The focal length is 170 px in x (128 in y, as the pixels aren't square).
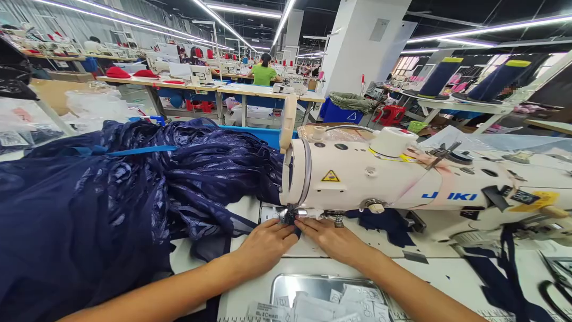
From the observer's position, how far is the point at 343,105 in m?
2.24

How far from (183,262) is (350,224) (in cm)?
32.1

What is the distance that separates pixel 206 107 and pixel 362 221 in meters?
3.43

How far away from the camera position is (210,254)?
10.92 inches

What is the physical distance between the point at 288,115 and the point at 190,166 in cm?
24.7

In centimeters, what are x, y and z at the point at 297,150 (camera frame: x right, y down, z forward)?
(1.3, -1.6, 19.7)

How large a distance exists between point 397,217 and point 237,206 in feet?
1.13

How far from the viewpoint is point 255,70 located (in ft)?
8.23

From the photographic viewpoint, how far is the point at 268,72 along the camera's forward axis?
8.145 feet

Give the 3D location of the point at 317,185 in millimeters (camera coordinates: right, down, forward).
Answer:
(34, 36, 189)

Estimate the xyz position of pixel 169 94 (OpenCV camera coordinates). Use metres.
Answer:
(-1.256, -0.944, 1.720)

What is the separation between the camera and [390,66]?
226.2cm

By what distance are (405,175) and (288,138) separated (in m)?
0.15

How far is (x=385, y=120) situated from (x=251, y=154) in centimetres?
439.5

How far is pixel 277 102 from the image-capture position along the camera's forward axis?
6.613 ft

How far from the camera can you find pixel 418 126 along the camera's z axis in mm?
3915

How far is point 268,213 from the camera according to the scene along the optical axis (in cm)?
37.3

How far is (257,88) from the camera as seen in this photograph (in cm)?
175.7
